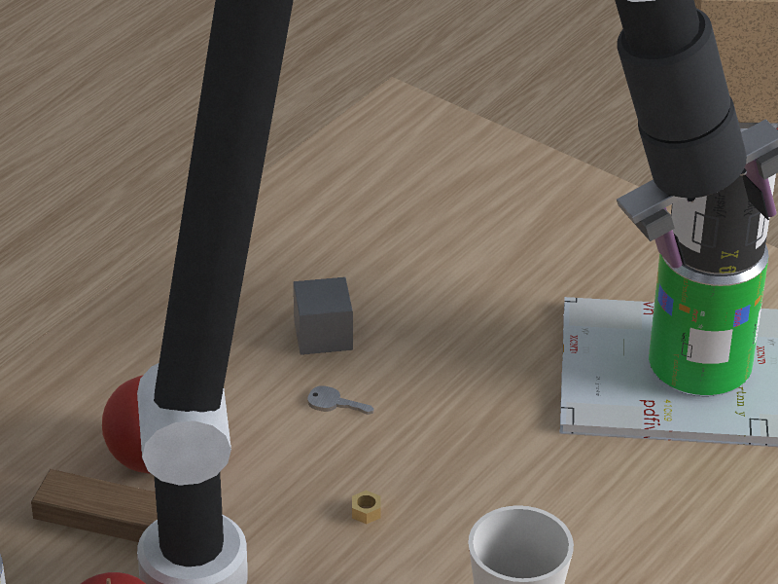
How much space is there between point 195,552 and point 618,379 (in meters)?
0.36

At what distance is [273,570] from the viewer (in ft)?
5.00

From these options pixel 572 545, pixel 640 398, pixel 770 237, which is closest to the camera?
pixel 572 545

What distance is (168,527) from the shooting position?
1.46 meters

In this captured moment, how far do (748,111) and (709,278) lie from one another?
13.4 centimetres

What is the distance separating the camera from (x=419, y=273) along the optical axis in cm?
176.1

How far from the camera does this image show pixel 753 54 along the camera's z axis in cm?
146.6

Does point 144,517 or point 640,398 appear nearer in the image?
point 144,517

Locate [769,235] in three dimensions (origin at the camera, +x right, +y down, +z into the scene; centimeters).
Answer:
(53.2, -8.0, 325.3)

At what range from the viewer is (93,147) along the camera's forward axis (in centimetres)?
339.6

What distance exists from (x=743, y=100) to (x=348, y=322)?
34.7 centimetres

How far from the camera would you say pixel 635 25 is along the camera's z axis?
126.0 centimetres

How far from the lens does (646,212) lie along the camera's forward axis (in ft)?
4.40

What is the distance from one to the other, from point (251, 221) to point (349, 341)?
1.232ft

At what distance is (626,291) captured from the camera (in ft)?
5.73

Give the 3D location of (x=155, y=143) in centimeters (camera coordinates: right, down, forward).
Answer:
(-34.2, -21.7, 340.5)
